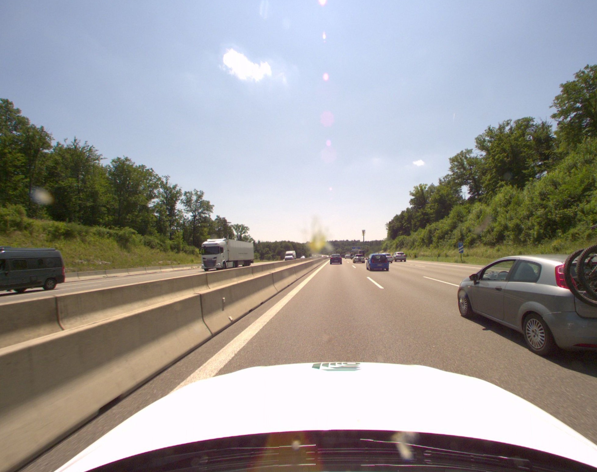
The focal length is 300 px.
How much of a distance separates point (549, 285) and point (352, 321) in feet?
12.1

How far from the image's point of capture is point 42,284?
1961 centimetres

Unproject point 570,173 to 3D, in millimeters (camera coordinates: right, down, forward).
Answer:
(32810, -7467, 32266)

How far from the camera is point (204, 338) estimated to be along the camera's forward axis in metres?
5.27

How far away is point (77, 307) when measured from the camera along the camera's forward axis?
6.08 meters

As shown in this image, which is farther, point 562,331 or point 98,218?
point 98,218

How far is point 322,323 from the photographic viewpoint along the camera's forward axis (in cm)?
637

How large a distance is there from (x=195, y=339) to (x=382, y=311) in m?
4.53

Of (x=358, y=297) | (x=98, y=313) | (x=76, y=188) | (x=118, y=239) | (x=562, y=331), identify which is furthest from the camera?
(x=76, y=188)

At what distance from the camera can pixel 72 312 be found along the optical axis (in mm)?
5957

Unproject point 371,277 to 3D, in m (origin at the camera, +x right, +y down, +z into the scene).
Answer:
(4.53, 2.53, 17.56)

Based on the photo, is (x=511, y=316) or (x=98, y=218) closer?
(x=511, y=316)

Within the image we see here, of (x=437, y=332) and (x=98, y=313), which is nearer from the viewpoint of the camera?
(x=437, y=332)

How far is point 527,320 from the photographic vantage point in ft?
13.3

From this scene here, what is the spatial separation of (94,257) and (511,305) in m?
48.5

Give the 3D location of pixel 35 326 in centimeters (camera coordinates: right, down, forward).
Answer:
(-422, 147, 528)

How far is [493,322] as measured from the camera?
506 centimetres

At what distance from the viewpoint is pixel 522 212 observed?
3209 centimetres

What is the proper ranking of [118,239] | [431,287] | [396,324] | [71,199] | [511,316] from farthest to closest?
[71,199] > [118,239] > [431,287] > [396,324] > [511,316]

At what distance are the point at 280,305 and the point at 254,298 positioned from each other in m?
0.78

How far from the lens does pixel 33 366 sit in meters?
2.67

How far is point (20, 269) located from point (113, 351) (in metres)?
20.0

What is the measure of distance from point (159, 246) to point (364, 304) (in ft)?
192
